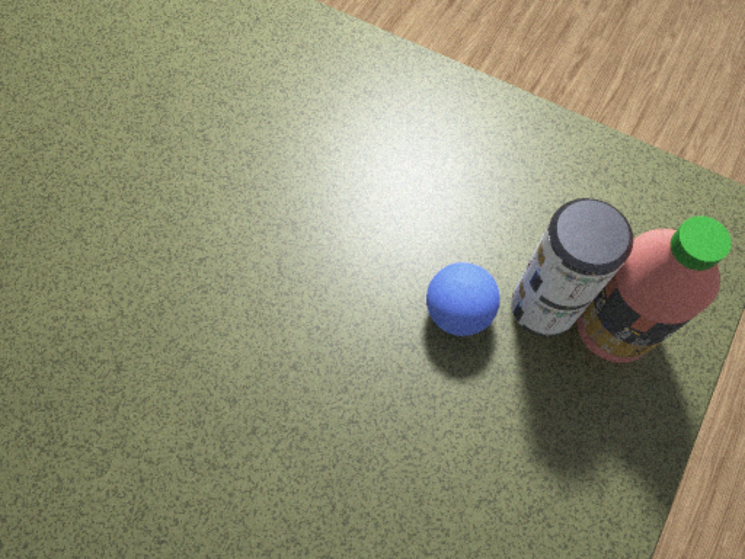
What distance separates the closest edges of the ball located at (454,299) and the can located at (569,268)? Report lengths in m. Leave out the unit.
0.014

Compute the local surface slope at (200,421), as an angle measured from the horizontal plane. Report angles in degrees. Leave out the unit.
0

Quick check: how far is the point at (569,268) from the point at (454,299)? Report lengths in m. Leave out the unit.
0.097

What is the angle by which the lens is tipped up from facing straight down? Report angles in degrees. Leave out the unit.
23

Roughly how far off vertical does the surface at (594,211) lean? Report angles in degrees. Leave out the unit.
90

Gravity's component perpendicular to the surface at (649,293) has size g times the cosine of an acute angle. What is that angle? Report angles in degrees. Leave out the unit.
60

